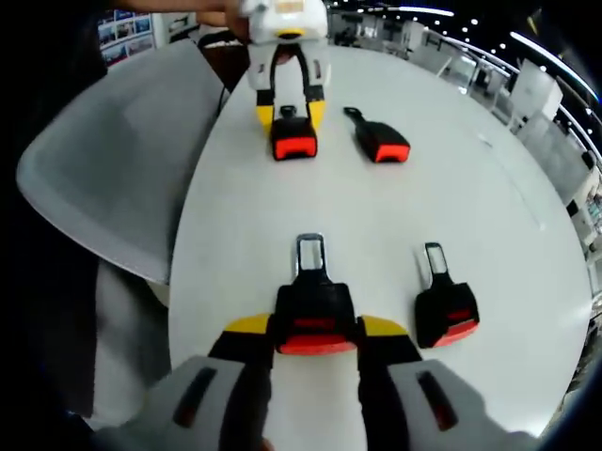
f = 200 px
Estimate depth: the surface at x=175, y=213. (in cm)
=> 18.6
Estimate depth: the surface at x=381, y=251. (in cm)
=> 15.6
Estimate depth: the surface at x=220, y=224. (in cm)
=> 16.7
Estimate depth: the surface at x=331, y=372. (in cm)
=> 10.8
Estimate depth: the surface at x=464, y=211. (in cm)
=> 18.4
